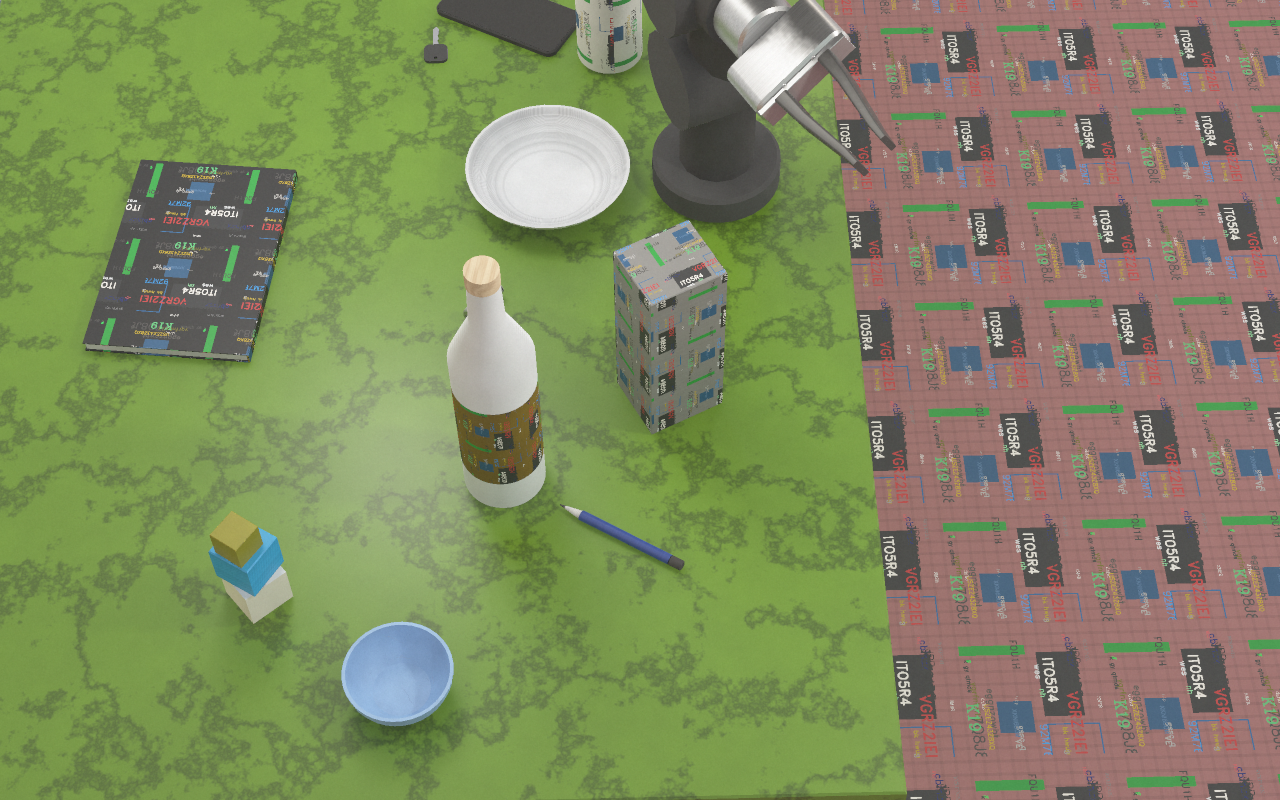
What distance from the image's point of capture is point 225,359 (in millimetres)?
1956

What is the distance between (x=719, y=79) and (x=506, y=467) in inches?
16.74

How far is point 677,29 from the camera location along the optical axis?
5.975 feet

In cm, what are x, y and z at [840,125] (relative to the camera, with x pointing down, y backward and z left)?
(-44.1, -323.7, -32.2)

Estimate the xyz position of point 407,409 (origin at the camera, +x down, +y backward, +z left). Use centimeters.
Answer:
(0.9, -192.1, 22.2)

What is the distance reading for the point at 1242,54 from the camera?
3320 mm

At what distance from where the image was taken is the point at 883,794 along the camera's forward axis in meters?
1.691

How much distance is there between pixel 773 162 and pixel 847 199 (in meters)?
1.113

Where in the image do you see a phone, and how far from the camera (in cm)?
[516,21], 221.0 cm

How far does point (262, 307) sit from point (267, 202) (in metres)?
0.132

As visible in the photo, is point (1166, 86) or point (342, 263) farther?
point (1166, 86)

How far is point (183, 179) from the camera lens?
6.812 ft

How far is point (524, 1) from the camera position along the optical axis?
7.310 feet

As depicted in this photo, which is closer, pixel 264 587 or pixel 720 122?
pixel 264 587

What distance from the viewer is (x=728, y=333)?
1.970m

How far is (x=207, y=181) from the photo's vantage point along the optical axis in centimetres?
207.4

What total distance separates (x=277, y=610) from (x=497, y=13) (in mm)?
762

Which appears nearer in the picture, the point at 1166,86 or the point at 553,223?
the point at 553,223
